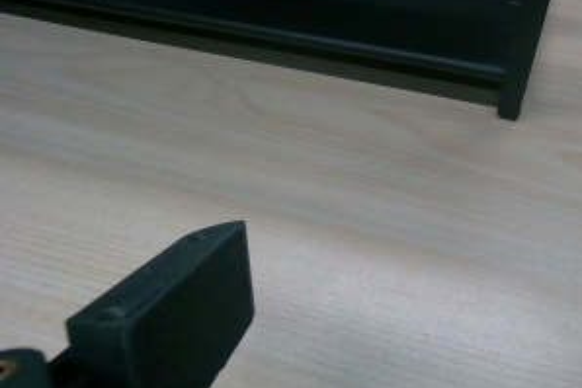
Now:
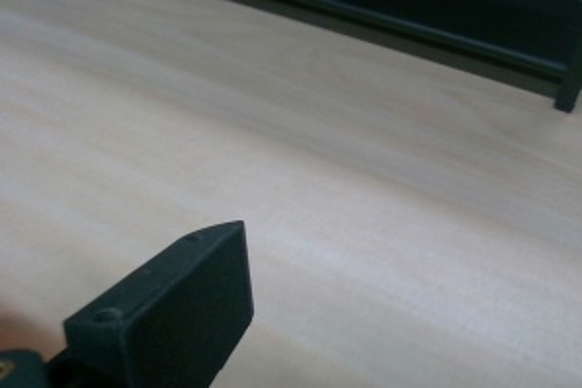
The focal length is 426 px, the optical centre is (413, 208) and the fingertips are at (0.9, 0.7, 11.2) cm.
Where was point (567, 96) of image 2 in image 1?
[510, 103]
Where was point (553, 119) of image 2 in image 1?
[499, 130]
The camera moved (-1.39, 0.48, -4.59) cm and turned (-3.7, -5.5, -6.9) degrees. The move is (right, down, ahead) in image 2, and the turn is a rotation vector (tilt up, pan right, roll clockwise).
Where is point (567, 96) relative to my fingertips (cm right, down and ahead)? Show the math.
Same point in image 1: (510, 103)
Lens distortion: small
Corrected for the turn = (510, 103) rotated by (3.7, 5.5, 6.9) degrees = (571, 85)
Parallax in y = 85 - 96 = -11 px
Pixels from centre = 85 - 208 = -123 px
Depth = (focal length · move down - pixels from centre · move ahead) / parallax = (426 · 0.48 - (-123) · (-4.59)) / (-11) = (204.48 - 564.57) / (-11) = -360.09 / (-11) = 32.7 cm
Right of the camera = (x - centre x) · depth / focal length = (567 - 413) · 32.7 / 426 = 11.8 cm
Down from the camera = (y - centre y) · depth / focal length = (96 - 208) · 32.7 / 426 = -8.6 cm
Offset = (right, down, depth) - fingertips = (11.8, -8.6, 32.7) - (0.9, 0.7, 11.2) = (10.9, -9.3, 21.5) cm
Is that point where the fingertips would close? no
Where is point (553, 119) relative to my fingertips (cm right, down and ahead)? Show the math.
Same point in image 1: (499, 130)
Lens distortion: small
Corrected for the turn = (499, 130) rotated by (3.7, 5.5, 6.9) degrees = (555, 113)
Parallax in y = 113 - 119 = -6 px, too small to triangulate
Depth by eye ≈ 32.7 cm
Right of the camera = (x - centre x) · depth / focal length = (553 - 413) · 32.7 / 426 = 10.7 cm
Down from the camera = (y - centre y) · depth / focal length = (119 - 208) · 32.7 / 426 = -6.8 cm
Offset = (right, down, depth) - fingertips = (10.7, -6.8, 32.7) - (0.9, 0.7, 11.2) = (9.8, -7.5, 21.5) cm
Is that point where the fingertips would close? no
